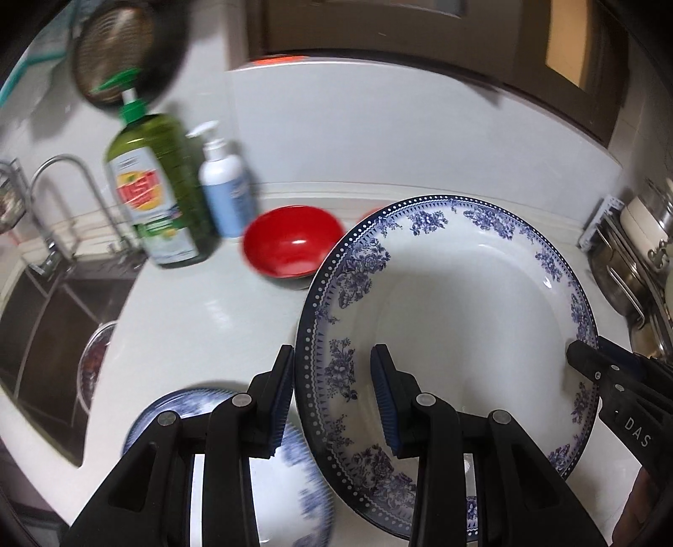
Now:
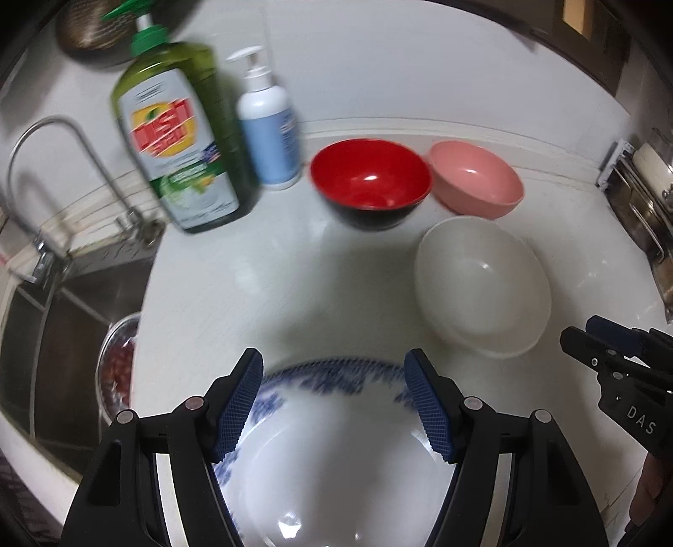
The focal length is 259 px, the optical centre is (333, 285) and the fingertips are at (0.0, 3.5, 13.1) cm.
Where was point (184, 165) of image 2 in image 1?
[155, 218]
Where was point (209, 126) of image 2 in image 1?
[172, 191]
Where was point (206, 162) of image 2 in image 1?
[171, 218]
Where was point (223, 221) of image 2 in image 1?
[187, 263]
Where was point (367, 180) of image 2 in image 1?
[296, 243]
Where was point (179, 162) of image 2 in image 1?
[151, 215]
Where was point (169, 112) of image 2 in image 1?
[143, 179]
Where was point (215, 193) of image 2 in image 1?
[178, 242]
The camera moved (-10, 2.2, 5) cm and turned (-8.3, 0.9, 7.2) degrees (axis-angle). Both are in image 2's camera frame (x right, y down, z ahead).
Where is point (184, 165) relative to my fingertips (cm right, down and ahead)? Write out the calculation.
Match in image 1: (155, 218)
Lens distortion: too large to triangulate
Depth ≈ 19.8 cm
Right of the camera ≈ -14.3 cm
Down from the camera ≈ -11.5 cm
Offset = (right, down, depth) - fingertips = (-14.3, -11.5, 19.8) - (0.0, 3.5, 13.1) = (-14.3, -15.0, 6.7) cm
Would the fingertips close on that exact spot? no
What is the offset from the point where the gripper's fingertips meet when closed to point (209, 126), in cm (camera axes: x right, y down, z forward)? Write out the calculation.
Match in image 1: (172, 191)
Lens distortion: too large to triangulate
Depth ≈ 18.2 cm
Right of the camera ≈ -11.2 cm
Down from the camera ≈ -14.4 cm
Offset = (right, down, depth) - fingertips = (-11.2, -14.4, 18.2) - (0.0, 3.5, 13.1) = (-11.2, -17.9, 5.1) cm
Would the fingertips close on that exact spot? no
